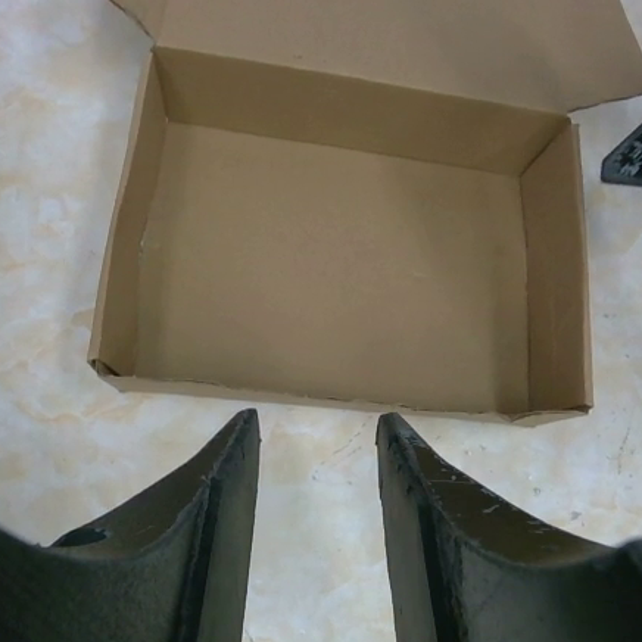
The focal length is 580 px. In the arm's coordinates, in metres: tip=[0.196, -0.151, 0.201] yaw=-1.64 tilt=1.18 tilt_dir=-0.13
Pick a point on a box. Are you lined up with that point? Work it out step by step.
Box: pixel (348, 227)
Going straight down, the gripper lands at: (276, 486)
Gap right in the picture ~ 0.042 m
Gap up in the picture ~ 0.165 m
Picture right, in the arm's axes = (cos(yaw), sin(yaw)) = (cos(-1.64), sin(-1.64)) = (-0.069, -0.998)
Picture up, in the arm's axes = (-sin(yaw), cos(yaw)) = (0.998, -0.069)
Move = gap right * picture right + gap up * picture up = 0.042 * (-0.069, -0.998) + 0.165 * (0.998, -0.069) = (0.162, -0.053) m
Goal = tip + move = (0.196, -0.151) + (0.162, -0.053) = (0.358, -0.204) m
Length of the move = sqrt(0.162**2 + (-0.053)**2) = 0.170 m
Lined up (within 0.02 m)? 0.170 >= 0.02, so no
